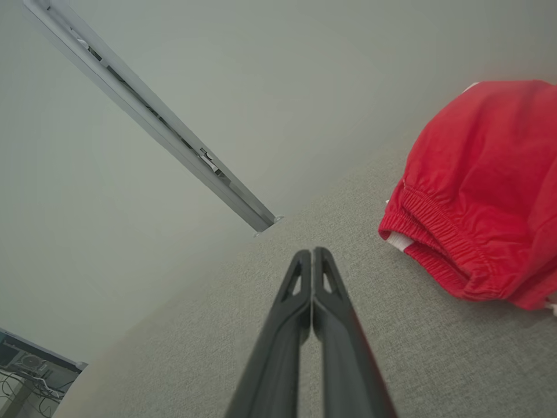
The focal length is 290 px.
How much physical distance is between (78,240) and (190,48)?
0.616 m

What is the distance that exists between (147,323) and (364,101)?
64.8 centimetres

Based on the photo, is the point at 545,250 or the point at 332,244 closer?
the point at 545,250

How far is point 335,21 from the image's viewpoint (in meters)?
0.579

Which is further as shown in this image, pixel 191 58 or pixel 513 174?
pixel 191 58

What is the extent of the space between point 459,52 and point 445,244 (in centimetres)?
60.7

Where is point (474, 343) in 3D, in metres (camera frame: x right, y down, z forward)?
(0.123, 0.085, 0.161)

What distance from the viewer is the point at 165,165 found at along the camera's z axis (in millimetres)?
741

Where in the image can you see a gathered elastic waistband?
[437, 233]

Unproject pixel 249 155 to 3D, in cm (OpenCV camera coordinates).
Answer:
(-7.0, -13.1, 73.3)

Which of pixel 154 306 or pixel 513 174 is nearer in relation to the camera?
pixel 513 174

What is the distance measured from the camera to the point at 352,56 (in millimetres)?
608

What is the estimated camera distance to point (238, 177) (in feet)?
2.512

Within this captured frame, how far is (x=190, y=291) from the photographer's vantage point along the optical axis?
0.518 m

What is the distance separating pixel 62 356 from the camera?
113.7 cm

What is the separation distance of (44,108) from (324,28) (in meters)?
0.621

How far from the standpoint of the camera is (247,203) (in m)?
0.806

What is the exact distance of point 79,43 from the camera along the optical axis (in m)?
0.623
